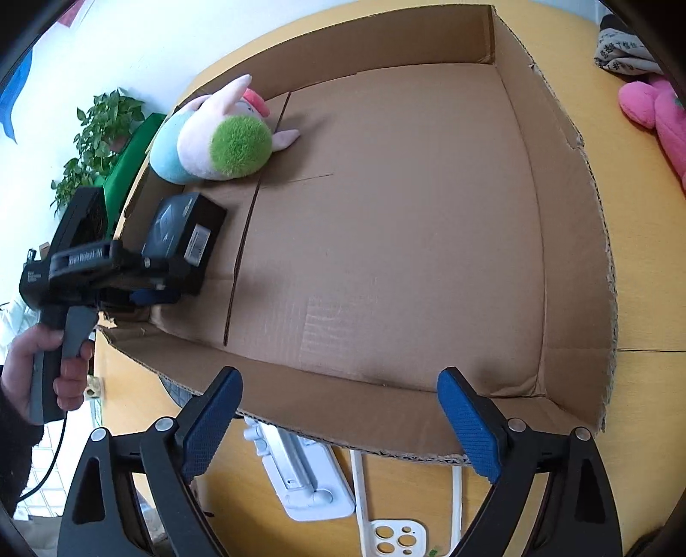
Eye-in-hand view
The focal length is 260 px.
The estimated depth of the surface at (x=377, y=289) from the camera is 18 centimetres.
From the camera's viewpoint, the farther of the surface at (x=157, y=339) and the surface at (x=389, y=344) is the surface at (x=157, y=339).
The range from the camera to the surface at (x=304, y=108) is 25 centimetres.
